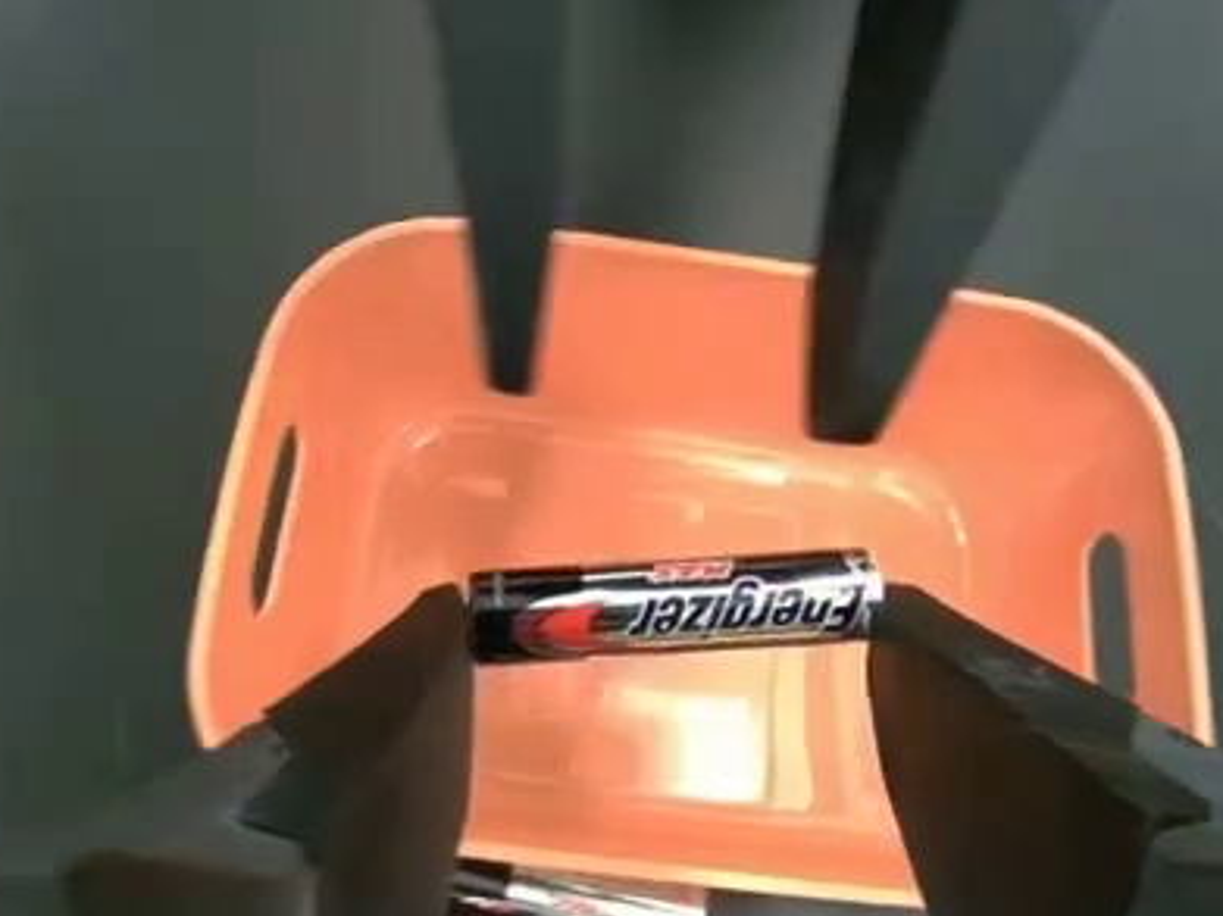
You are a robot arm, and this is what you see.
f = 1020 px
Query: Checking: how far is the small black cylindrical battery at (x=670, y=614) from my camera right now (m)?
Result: 0.105 m
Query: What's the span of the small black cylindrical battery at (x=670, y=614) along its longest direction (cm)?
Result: 4.3 cm
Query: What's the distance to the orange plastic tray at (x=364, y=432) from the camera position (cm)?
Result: 20.8 cm
